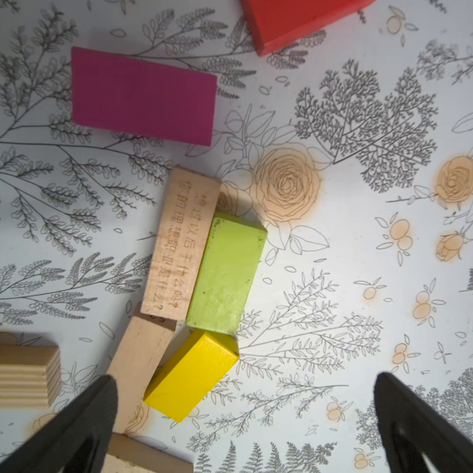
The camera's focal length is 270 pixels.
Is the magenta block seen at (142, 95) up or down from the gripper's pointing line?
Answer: up
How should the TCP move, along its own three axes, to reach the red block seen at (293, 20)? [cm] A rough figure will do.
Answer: right 2; up 11; forward 8
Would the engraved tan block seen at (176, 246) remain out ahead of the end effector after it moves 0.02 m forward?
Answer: Yep.
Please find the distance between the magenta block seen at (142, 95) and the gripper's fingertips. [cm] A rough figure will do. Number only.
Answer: 12
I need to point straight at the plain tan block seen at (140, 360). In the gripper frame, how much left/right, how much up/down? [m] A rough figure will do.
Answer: left 0.06; down 0.04
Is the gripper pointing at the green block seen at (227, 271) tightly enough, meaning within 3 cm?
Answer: Yep.
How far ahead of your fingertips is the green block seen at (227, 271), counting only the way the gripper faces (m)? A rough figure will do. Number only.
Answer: 0.06
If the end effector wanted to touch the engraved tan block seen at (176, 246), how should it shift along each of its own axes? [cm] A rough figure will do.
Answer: left 3; up 2; forward 6
